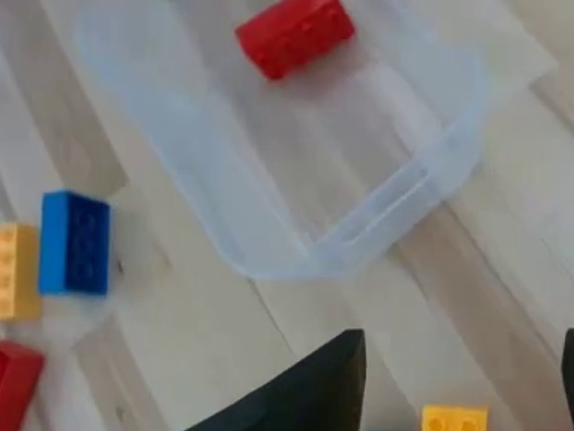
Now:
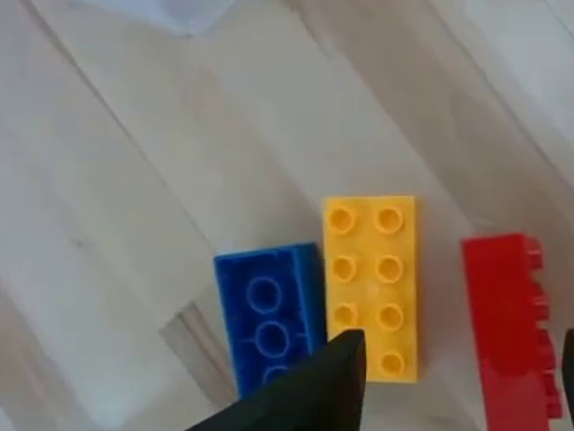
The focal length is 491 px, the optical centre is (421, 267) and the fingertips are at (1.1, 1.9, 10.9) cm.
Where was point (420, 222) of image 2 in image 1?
[488, 430]
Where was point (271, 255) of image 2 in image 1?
out of view
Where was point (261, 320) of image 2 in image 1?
out of view
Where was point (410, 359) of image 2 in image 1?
out of view
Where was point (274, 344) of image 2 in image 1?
out of view
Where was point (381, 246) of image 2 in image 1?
out of view
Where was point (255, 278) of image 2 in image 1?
out of view
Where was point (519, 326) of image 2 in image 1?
out of view
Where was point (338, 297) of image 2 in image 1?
out of view
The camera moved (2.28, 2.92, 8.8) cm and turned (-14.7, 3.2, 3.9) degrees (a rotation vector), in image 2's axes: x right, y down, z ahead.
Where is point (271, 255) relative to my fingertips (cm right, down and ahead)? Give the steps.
Match in image 1: out of view, so can't triangulate
Depth by eye ≈ 16.7 cm
Right of the camera = (x - centre x) × depth / focal length = (271 - 421) × 16.7 / 491 = -5.1 cm
Down from the camera = (y - centre y) × depth / focal length = (255 - 267) × 16.7 / 491 = -0.4 cm
Offset = (right, down, depth) - fingertips = (-5.1, -0.4, 16.7) - (1.1, 1.9, 10.9) = (-6.2, -2.3, 5.8) cm
Is that point where the fingertips would close? no
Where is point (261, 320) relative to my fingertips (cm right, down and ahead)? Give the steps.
Match in image 1: out of view, so can't triangulate
Depth by eye ≈ 17.1 cm
Right of the camera = (x - centre x) × depth / focal length = (261 - 421) × 17.1 / 491 = -5.6 cm
Down from the camera = (y - centre y) × depth / focal length = (320 - 267) × 17.1 / 491 = 1.8 cm
Offset = (right, down, depth) - fingertips = (-5.6, 1.8, 17.1) - (1.1, 1.9, 10.9) = (-6.7, -0.1, 6.2) cm
Is that point where the fingertips would close? no
